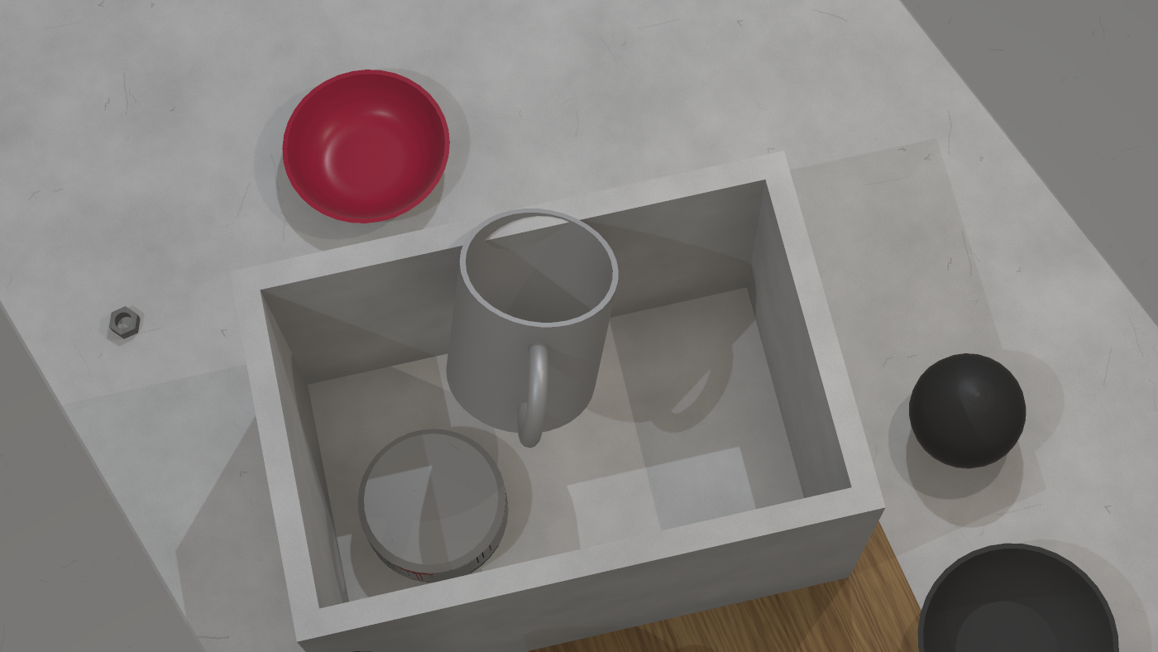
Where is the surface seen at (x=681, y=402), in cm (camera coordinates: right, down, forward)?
(6.2, 4.6, 119.2)

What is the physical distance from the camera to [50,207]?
1.245 metres

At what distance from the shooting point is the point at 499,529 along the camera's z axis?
113.8cm

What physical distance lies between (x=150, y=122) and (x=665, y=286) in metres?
0.349

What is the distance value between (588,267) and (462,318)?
0.258 feet

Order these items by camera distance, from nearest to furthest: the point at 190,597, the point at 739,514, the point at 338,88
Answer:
1. the point at 739,514
2. the point at 190,597
3. the point at 338,88

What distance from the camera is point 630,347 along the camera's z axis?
1.203 m

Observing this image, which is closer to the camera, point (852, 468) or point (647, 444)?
point (852, 468)

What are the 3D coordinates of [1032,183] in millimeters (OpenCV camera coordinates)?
(282, -89, 1237)

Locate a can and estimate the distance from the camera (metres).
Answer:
(433, 505), 1.138 metres

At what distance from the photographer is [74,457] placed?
2.120m

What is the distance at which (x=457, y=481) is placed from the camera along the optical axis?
3.748 ft

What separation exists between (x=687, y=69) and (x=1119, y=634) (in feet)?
1.426

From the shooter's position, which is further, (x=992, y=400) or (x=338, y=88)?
(x=338, y=88)

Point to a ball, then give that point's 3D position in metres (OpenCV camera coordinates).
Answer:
[967, 410], at (0.219, 0.048, 1.123)

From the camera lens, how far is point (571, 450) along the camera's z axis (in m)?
1.183

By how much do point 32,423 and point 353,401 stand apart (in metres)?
1.041

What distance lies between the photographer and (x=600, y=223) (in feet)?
3.487

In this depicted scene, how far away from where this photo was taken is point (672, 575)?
1.037 metres
